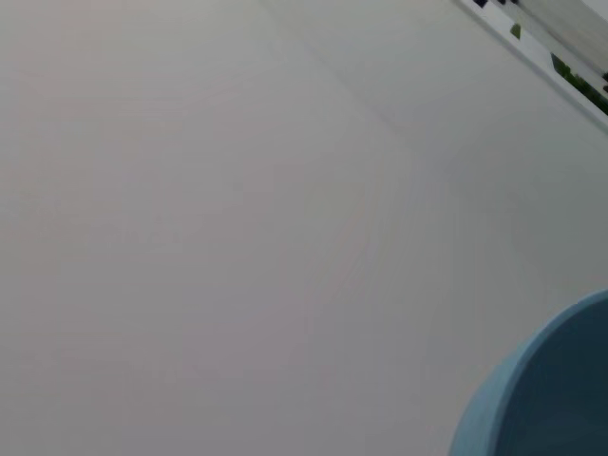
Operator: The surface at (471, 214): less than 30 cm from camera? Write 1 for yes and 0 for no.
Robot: 0
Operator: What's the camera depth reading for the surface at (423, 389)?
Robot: 53.4 cm
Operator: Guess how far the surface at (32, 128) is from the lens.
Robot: 53.2 cm
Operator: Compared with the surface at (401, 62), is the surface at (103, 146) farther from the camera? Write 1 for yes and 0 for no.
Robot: 0
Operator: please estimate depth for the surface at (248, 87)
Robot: 68.2 cm
